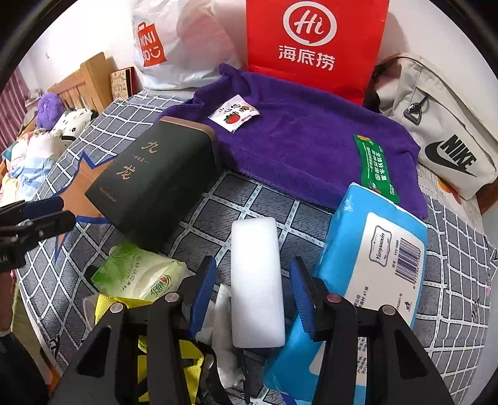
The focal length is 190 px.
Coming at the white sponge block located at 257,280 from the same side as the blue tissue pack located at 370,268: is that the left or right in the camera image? right
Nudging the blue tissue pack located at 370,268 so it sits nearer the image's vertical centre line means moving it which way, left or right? left
